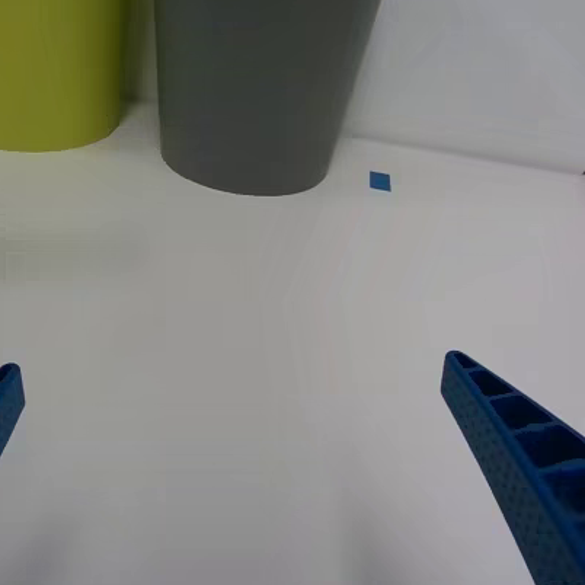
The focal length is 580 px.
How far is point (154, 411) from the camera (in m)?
0.268
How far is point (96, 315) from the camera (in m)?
0.323
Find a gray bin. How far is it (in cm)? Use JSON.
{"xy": [264, 25], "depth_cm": 39.5}
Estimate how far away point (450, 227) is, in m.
0.466
